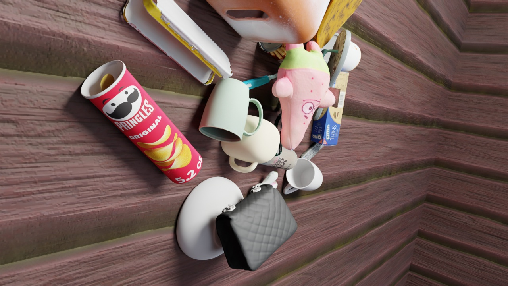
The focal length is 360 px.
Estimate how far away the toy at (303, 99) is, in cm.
75.7
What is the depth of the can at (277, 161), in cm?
86.7
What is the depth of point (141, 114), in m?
0.531
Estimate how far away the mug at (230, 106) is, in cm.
68.8
